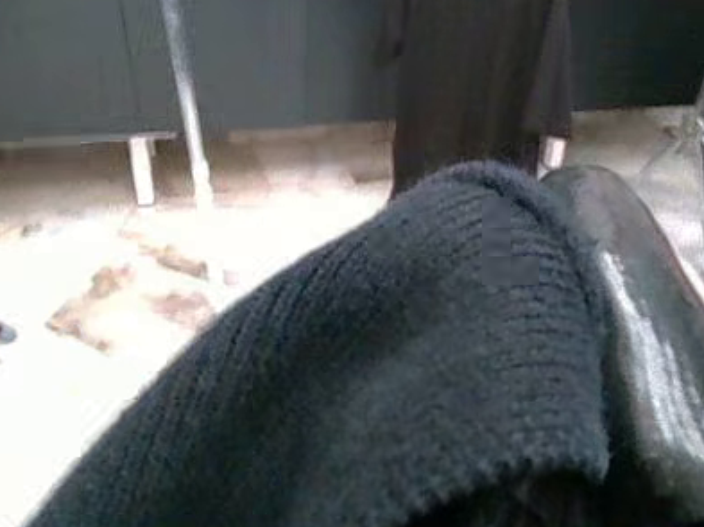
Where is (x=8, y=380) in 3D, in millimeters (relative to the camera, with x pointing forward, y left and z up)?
(1199, 540, -185)

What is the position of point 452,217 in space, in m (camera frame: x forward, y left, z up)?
(0.061, -0.009, 0.004)

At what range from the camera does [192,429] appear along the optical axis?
2.57 inches

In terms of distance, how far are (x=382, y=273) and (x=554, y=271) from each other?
0.048 feet

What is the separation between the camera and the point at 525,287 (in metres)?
0.058

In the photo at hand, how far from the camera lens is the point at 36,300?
137.5cm

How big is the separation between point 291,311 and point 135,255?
4.946ft

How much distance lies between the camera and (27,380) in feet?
3.934

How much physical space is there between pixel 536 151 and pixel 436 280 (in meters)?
1.289

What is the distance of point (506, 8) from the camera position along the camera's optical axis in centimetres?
115.1

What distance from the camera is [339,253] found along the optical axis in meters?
0.064

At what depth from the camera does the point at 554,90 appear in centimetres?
119.2

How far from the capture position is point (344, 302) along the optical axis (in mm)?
62

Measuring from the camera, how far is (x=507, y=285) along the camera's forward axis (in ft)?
0.191

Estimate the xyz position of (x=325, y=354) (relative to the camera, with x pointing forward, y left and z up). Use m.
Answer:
(0.062, 0.002, -0.008)
